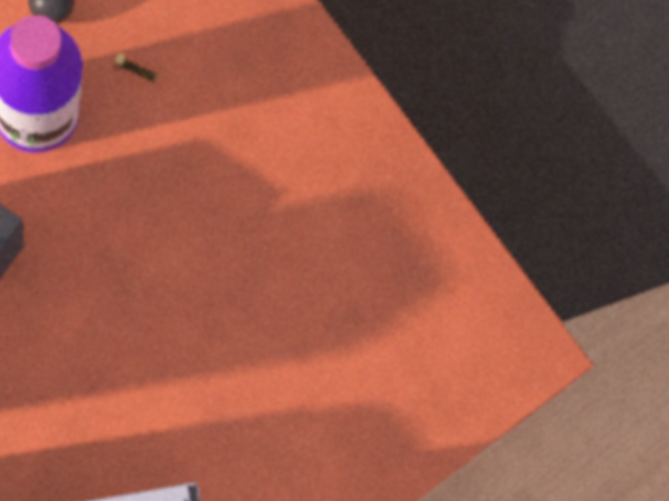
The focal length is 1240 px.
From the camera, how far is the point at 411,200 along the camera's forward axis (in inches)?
35.87

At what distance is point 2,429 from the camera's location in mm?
812

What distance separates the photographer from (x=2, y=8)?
0.871m

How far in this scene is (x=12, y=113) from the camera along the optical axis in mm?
778
